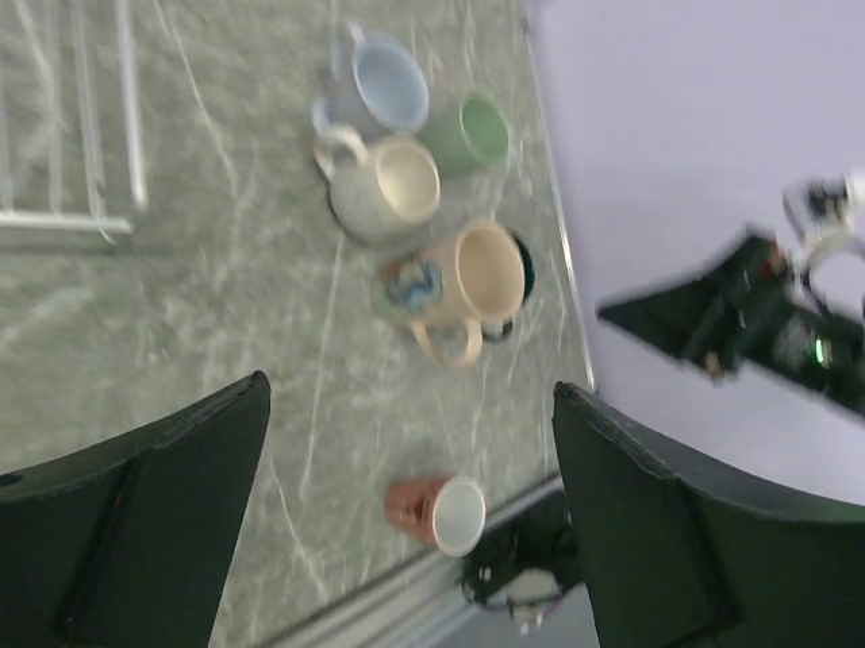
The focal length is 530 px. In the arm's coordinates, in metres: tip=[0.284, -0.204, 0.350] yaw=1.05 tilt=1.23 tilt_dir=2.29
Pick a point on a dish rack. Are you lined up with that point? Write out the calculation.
Dish rack: pixel (97, 219)
Spot straight below the gripper: (120, 417)
Gap right in the picture ~ -0.035 m
Gap up in the picture ~ 0.146 m
Picture right, in the arm's axes = (cos(yaw), sin(yaw)) = (cos(1.05), sin(1.05)) = (0.498, 0.867)
Picture up, in the arm's axes = (-sin(yaw), cos(yaw)) = (-0.867, 0.498)
Move = gap right * picture right + gap up * picture up = -0.035 * (0.498, 0.867) + 0.146 * (-0.867, 0.498) = (-0.144, 0.042) m
Goal = tip + move = (0.284, -0.204) + (-0.144, 0.042) = (0.140, -0.162) m
Length of the move = sqrt((-0.144)**2 + 0.042**2) = 0.150 m
Lined up (within 0.02 m)? 0.150 >= 0.02, so no
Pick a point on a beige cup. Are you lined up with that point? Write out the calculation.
Beige cup: pixel (446, 282)
Spot straight below the gripper: (120, 417)
Gap right in the picture ~ 0.210 m
Gap up in the picture ~ 0.122 m
Picture right, in the arm's axes = (cos(yaw), sin(yaw)) = (cos(1.05), sin(1.05)) = (0.498, 0.867)
Picture up, in the arm's axes = (-sin(yaw), cos(yaw)) = (-0.867, 0.498)
Move = gap right * picture right + gap up * picture up = 0.210 * (0.498, 0.867) + 0.122 * (-0.867, 0.498) = (-0.001, 0.243) m
Goal = tip + move = (0.284, -0.204) + (-0.001, 0.243) = (0.283, 0.039) m
Length of the move = sqrt((-0.001)**2 + 0.243**2) = 0.243 m
Lined up (within 0.02 m)? 0.243 >= 0.02, so no
